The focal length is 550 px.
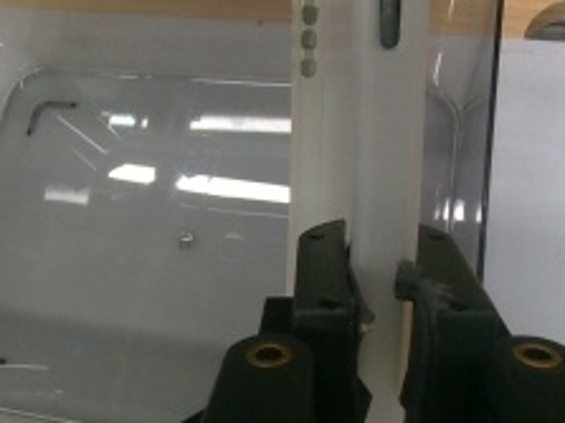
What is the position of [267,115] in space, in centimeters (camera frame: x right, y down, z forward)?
(-0.6, -4.4, 25.9)

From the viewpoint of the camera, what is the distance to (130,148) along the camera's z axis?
0.880 ft

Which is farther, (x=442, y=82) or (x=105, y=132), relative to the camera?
(x=105, y=132)

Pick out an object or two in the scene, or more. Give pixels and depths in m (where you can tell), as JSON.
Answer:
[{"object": "box floor", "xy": [135, 269], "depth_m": 0.249}, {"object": "slab", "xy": [355, 127]}]

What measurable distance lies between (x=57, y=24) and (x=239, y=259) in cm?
16.6

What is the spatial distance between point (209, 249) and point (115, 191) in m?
0.056

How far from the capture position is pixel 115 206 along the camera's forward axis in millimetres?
260

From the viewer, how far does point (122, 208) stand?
0.259m

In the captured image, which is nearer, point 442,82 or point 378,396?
point 378,396

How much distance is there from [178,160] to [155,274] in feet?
0.178

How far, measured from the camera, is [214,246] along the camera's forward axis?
0.802 feet

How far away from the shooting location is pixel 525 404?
0.061 metres

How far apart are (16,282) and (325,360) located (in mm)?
222

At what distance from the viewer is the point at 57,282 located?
0.255m

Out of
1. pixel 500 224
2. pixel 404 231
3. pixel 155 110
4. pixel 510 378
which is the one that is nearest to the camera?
pixel 510 378

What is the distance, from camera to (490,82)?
0.450 feet

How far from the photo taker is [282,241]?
239mm

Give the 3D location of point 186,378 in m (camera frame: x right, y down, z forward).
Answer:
(-0.040, 0.070, 0.229)
